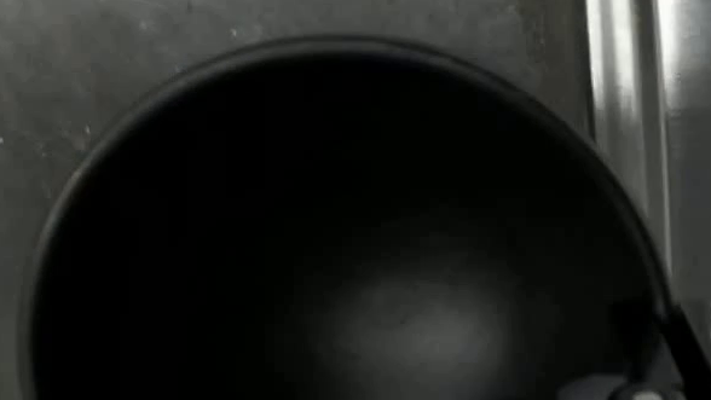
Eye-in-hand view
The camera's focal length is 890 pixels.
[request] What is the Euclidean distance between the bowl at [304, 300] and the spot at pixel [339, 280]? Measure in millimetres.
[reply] 10
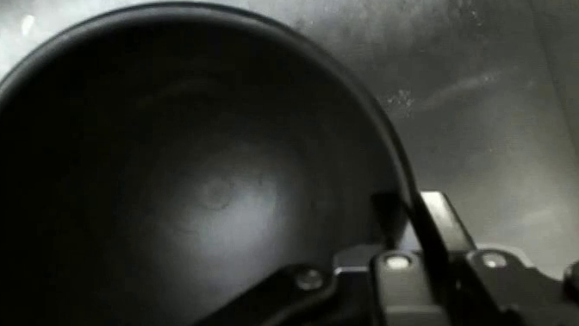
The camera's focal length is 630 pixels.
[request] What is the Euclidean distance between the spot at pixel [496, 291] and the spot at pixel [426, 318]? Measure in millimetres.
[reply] 23
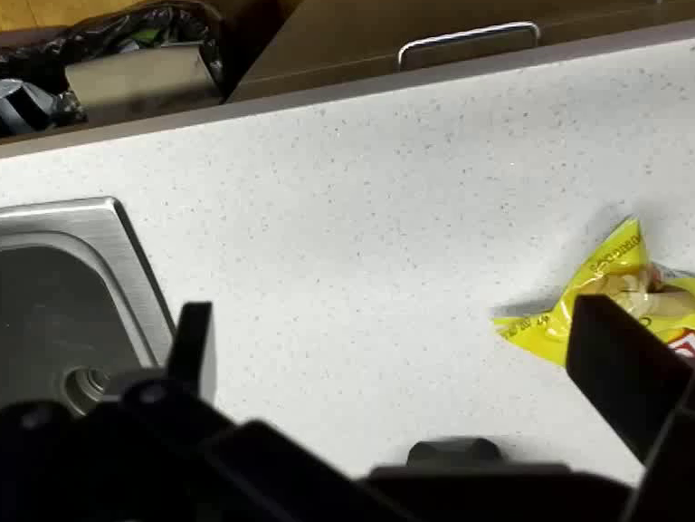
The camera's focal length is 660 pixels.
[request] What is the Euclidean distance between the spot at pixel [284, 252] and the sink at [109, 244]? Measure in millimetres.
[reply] 145
